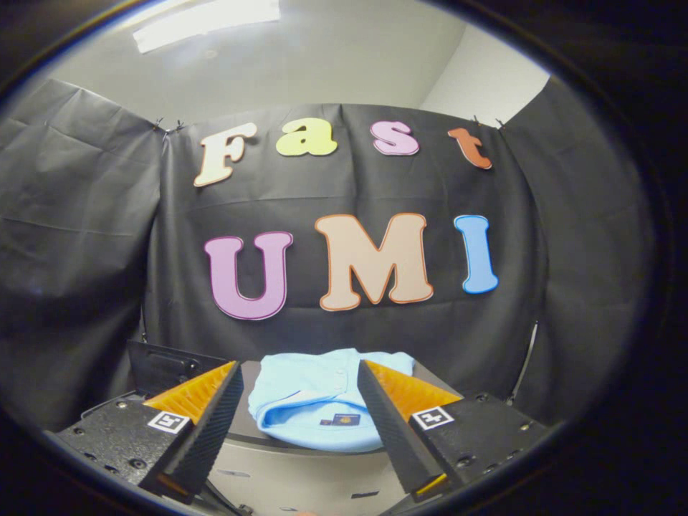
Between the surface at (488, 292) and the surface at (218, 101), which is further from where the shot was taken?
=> The surface at (218, 101).
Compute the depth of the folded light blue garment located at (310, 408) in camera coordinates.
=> It's roughly 209 mm from the lens.
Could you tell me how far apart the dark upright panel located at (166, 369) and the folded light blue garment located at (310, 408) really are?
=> About 417 mm, straight-line.
